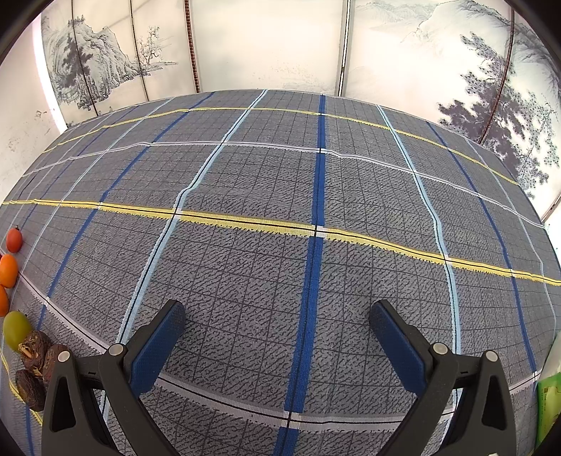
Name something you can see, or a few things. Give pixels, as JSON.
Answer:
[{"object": "green fruit", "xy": [16, 330]}]

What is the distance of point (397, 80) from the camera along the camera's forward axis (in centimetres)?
47.0

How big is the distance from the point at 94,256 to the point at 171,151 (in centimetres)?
14.2

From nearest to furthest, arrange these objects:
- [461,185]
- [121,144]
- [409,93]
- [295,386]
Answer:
[295,386], [461,185], [121,144], [409,93]

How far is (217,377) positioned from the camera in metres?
0.09

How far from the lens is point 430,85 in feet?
1.38

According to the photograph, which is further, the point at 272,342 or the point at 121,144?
the point at 121,144

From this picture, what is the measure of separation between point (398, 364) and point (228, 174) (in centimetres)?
18.1

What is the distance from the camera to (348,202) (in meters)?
0.16

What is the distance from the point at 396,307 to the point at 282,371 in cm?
7.4

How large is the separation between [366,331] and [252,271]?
2.92 inches

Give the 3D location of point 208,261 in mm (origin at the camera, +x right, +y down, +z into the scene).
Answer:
(-45, 20, 130)

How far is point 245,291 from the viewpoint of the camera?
11.8 cm

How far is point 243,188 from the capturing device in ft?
0.56

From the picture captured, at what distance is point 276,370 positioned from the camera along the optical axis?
0.296 ft

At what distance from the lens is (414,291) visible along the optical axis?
115mm

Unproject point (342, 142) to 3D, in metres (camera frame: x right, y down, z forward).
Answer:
(0.068, -0.094, 0.222)

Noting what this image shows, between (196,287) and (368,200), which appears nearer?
(196,287)
